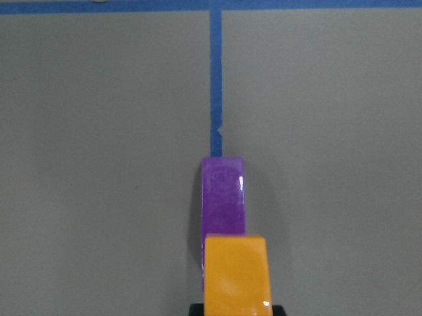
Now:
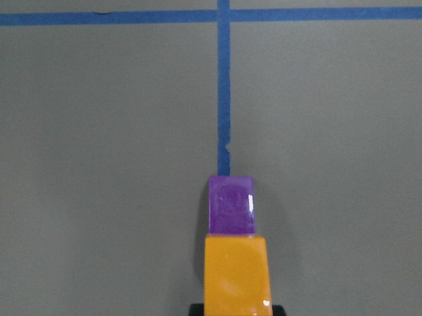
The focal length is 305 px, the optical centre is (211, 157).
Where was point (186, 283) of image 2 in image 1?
[181, 259]
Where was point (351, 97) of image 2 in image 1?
[336, 82]
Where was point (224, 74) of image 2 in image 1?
[216, 61]
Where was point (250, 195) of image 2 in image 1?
[240, 176]
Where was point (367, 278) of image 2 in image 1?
[351, 253]
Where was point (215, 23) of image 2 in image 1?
[207, 11]
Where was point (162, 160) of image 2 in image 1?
[157, 143]
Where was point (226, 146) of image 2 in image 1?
[218, 129]
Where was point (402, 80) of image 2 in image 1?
[385, 66]
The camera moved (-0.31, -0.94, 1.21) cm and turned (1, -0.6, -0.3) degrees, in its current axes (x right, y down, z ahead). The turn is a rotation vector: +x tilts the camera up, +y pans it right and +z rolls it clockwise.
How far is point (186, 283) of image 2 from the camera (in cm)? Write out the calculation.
Match in image 1: (181, 259)
Lens distortion: small
Without the rotation = (181, 259) rotated by (-1, 0.6, 0.3) degrees = (184, 265)
Disparity in y = 265 − 283 = -18 px
Pixels from centre = 265 − 157 = 108 px
Depth = (focal length × move down − pixels from centre × move ahead) / disparity = (305 × (-0.94) − 108 × 1.21) / (-18) = (-286.7 − 130.68) / (-18) = -417.38 / (-18) = 23.2 cm
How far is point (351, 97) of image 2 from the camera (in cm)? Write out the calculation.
Match in image 1: (336, 82)
Lens distortion: small
Without the rotation = (336, 82) rotated by (-1, 0.6, 0.3) degrees = (340, 88)
Disparity in x = 340 − 351 = -11 px
Pixels from centre = 340 − 211 = 129 px
Depth = (focal length × move right − pixels from centre × move ahead) / disparity = (305 × (-0.31) − 129 × 1.21) / (-11) = (-94.55 − 156.09) / (-11) = -250.64 / (-11) = 22.8 cm
